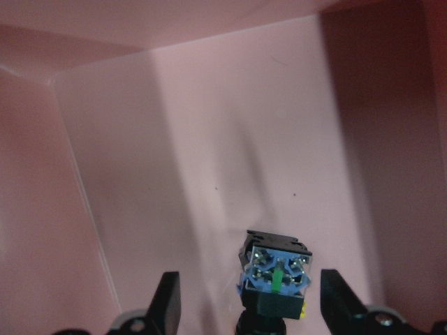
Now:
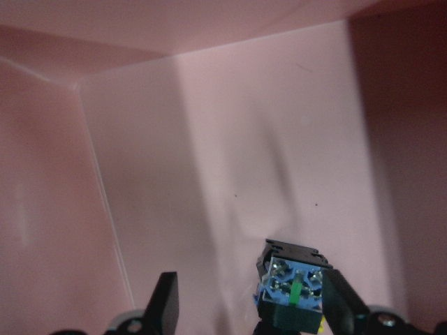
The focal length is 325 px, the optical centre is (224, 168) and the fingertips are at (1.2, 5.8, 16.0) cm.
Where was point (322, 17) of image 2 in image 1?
[294, 11]
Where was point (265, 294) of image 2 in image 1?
[248, 283]
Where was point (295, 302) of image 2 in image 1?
[277, 290]
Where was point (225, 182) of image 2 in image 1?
[205, 176]
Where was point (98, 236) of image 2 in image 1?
[80, 235]
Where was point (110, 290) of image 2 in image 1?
[95, 289]
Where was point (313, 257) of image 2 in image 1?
[293, 245]
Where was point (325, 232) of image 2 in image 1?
[303, 221]
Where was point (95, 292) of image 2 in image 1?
[80, 291]
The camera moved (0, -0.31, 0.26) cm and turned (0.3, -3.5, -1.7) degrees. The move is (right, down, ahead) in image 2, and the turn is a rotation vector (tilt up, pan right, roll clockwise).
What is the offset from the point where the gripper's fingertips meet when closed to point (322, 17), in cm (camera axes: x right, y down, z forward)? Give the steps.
In image 1: (294, 11)
Lens distortion: small
Without the rotation = (294, 11) rotated by (-0.3, 3.5, 1.7) degrees = (320, 13)
Parallax in y = 13 - 17 = -4 px, too small to triangulate
Estimated depth ≈ 17.2 cm
Right of the camera = (x - centre x) · depth / focal length = (322 - 224) · 17.2 / 325 = 5.2 cm
Down from the camera = (y - centre y) · depth / focal length = (17 - 168) · 17.2 / 325 = -8.0 cm
From the fingertips = (right, down, depth) - fingertips = (5.2, -8.0, 17.2) - (1.2, 5.8, 16.0) = (4.0, -13.8, 1.2) cm
Would closing now pinch that exact spot? no
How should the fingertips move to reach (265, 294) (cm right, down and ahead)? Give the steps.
In image 1: (248, 283)
Lens distortion: small
Without the rotation = (248, 283) rotated by (-0.3, 3.5, 1.7) degrees = (265, 287)
Parallax in y = 287 - 294 = -7 px, too small to triangulate
Estimated depth ≈ 17.0 cm
Right of the camera = (x - centre x) · depth / focal length = (265 - 224) · 17.0 / 325 = 2.1 cm
Down from the camera = (y - centre y) · depth / focal length = (294 - 168) · 17.0 / 325 = 6.6 cm
From the fingertips = (right, down, depth) - fingertips = (2.1, 6.6, 17.0) - (1.2, 5.8, 16.0) = (0.9, 0.8, 1.0) cm
Would closing now pinch that exact spot? maybe
